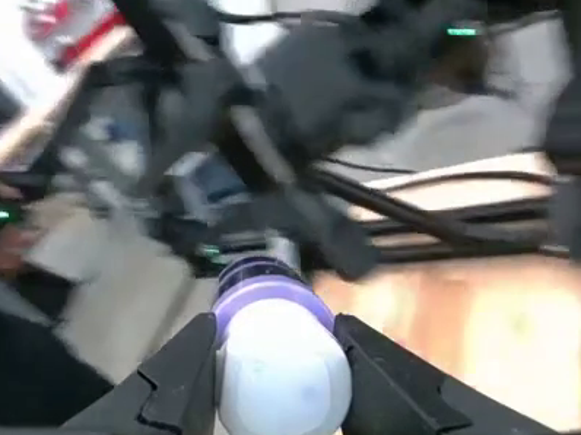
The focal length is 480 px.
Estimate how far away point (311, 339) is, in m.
0.089
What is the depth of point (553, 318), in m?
0.457
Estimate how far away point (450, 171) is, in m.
0.666
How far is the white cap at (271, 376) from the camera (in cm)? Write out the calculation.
True size ≈ 2.4 cm
Edges: (221, 376), (351, 376)
Size in the image = 351 - 221 = 130 px
Distance = focal length * true size / size in the image = 480 * 2.4 / 130 = 8.9 cm
